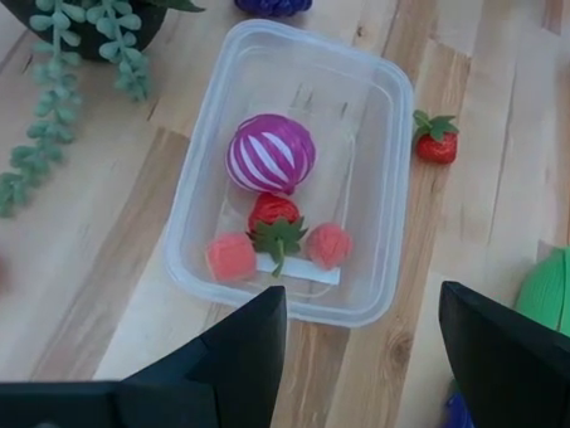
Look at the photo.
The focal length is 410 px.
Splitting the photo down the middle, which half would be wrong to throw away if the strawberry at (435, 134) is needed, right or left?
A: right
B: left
A
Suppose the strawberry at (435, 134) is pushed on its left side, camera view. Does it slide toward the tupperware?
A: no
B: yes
A
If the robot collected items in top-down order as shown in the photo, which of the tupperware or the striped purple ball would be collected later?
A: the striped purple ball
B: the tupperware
A
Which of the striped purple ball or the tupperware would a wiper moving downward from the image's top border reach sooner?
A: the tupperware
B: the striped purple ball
A
